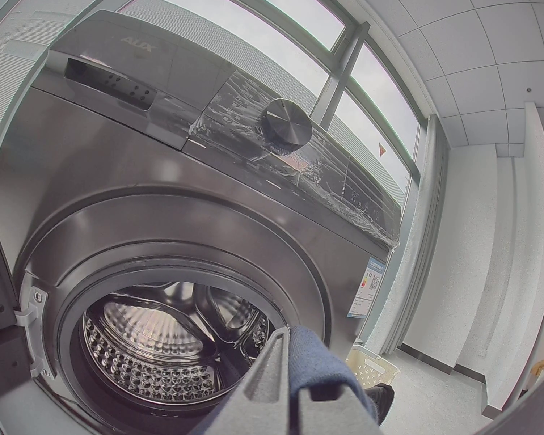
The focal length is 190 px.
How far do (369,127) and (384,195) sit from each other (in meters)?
1.503

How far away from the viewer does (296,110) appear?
0.199m

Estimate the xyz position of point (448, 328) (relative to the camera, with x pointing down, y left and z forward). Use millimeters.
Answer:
(1156, -1852, 1268)

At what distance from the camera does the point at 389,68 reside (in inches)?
58.65

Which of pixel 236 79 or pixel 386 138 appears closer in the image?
pixel 236 79

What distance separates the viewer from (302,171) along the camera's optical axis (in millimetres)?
210

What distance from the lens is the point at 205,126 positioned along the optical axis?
0.543ft

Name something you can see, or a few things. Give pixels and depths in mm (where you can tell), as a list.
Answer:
- drum [159,348]: 396 mm
- navy cloth [315,367]

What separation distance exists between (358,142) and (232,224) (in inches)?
60.17

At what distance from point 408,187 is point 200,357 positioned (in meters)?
2.348

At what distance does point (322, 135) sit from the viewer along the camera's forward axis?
0.233m

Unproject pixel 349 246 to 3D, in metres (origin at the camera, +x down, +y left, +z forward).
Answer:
(0.043, -0.114, 0.263)

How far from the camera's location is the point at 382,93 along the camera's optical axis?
149.0 centimetres

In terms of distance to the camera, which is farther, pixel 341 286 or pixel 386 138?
pixel 386 138

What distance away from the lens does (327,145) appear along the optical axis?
23.6cm

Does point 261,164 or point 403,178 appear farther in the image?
point 403,178

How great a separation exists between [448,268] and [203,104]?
2526 millimetres

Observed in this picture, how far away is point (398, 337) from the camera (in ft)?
4.659
